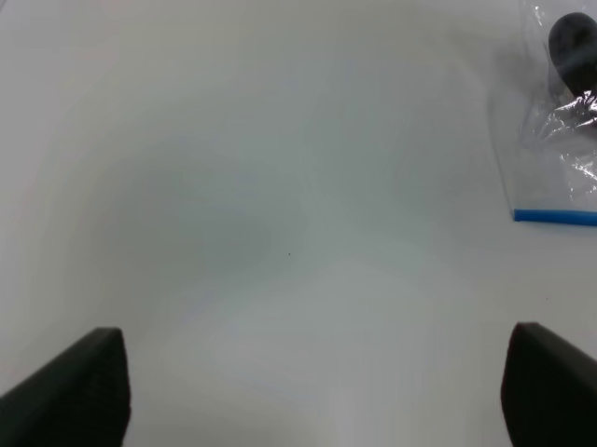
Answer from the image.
| nearer to lens (point (103, 229) / point (380, 432)) | Point (380, 432) |
| point (38, 186) distance from viewpoint | 43 cm |
| sensor-to-point (46, 424) distance | 9 cm |
| closer to viewer point (444, 72) vs point (359, 349) | Point (359, 349) |
| point (229, 206) observed depth | 43 cm |
| point (103, 229) ↔ point (444, 72) distance | 33 cm |
